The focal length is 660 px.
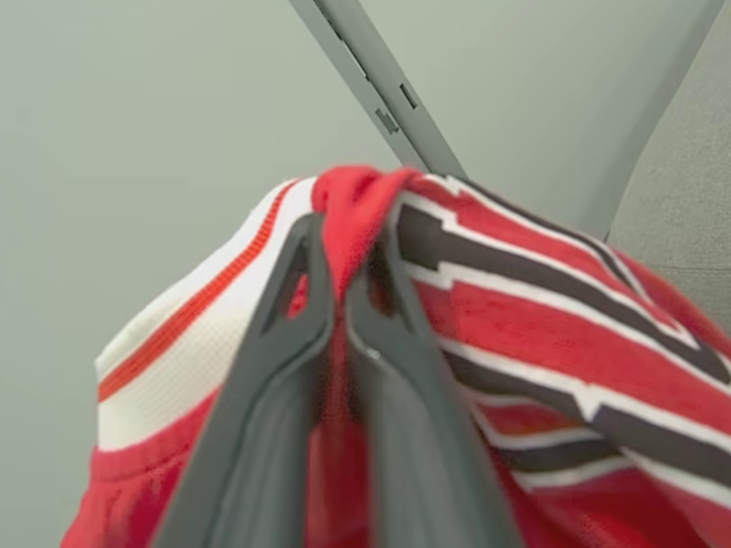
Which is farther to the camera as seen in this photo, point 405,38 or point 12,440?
point 405,38

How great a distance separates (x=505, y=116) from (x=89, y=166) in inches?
23.46

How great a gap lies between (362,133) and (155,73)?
26.6cm

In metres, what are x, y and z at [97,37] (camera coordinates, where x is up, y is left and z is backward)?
(0.225, 0.252, -0.587)

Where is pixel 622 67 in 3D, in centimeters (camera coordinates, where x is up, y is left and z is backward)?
(35.0, -43.6, -110.8)

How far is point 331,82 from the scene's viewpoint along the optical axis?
29.95 inches

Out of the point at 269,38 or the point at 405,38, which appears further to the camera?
the point at 405,38

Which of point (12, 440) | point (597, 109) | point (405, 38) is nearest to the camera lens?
point (12, 440)

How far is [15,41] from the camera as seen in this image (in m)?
0.538

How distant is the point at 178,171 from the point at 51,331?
0.199m

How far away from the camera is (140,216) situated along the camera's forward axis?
2.059ft

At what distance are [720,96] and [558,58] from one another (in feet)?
1.206

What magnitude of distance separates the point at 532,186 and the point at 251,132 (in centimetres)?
47.5

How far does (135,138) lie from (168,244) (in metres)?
0.111

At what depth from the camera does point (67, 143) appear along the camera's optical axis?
22.75 inches

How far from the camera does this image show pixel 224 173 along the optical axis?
68.2cm

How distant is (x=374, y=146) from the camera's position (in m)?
0.805

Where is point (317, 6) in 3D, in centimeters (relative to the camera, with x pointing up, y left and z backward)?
(32.0, 5.6, -75.6)

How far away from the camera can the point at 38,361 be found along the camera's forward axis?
1.878 feet

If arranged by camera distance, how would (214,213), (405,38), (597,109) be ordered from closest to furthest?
(214,213) → (405,38) → (597,109)

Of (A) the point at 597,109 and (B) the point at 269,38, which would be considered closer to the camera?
(B) the point at 269,38

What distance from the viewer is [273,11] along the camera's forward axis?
708 mm

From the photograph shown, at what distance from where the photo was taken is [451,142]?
34.96 inches
